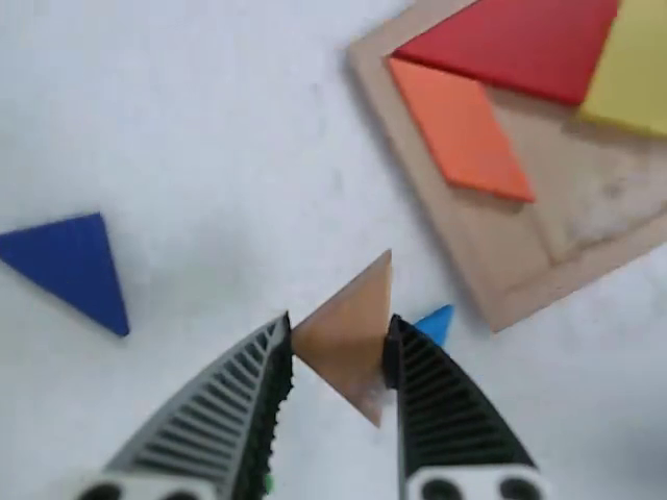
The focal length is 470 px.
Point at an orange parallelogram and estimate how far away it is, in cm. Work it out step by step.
Position in the image: (459, 131)
Opposite edges: (427, 146), (493, 113)
Span in the image = √((493 − 427)² + (146 − 113)²) = 74 px
True span ≈ 2.5 cm
Distance from the camera = focal length × true span / span in the image = 470 × 2.5 / 74 = 15.9 cm
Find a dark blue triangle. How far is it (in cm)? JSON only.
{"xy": [72, 266], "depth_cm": 17.2}
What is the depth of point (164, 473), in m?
0.08
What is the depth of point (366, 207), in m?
0.18
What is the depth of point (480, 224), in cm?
17.4
